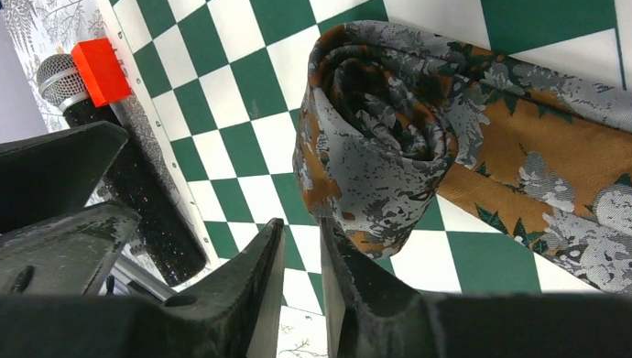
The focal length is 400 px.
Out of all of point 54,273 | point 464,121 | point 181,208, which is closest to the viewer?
point 54,273

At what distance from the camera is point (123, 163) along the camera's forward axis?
0.346 m

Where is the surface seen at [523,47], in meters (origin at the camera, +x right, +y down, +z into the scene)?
(0.073, -0.047, 0.141)

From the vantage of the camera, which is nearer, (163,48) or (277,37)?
(277,37)

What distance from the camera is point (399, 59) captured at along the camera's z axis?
159 millimetres

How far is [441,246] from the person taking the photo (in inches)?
7.79

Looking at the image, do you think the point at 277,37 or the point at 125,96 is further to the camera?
the point at 125,96

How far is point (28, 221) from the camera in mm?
183

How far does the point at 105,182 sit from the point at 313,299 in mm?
214

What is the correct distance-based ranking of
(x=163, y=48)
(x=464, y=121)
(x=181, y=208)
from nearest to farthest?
(x=464, y=121), (x=163, y=48), (x=181, y=208)

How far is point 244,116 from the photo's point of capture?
0.829 ft

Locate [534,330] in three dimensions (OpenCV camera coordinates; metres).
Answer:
(0.018, 0.012, 0.032)

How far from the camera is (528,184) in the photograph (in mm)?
147

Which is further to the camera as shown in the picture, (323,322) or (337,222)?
(323,322)

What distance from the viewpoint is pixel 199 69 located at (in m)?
0.262

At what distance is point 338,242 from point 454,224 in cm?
9.5

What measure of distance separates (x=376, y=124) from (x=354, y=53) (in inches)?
1.30

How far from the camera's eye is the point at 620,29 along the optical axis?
0.403 ft

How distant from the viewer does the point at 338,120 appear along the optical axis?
0.423 ft

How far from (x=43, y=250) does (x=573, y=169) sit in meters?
0.178

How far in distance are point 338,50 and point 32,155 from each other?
139 millimetres

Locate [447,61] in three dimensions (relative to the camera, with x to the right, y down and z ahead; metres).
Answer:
(0.049, -0.044, 0.149)

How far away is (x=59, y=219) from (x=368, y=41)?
0.431ft
